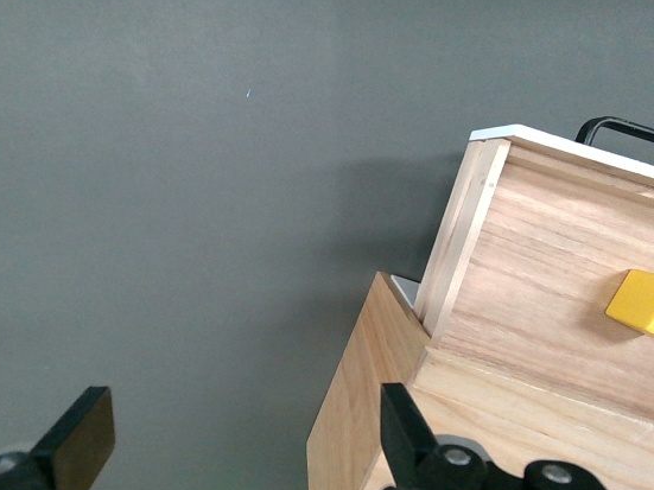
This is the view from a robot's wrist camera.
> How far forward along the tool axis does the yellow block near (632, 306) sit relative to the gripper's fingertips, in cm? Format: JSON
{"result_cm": 24.5}
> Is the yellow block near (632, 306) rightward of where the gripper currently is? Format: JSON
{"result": true}
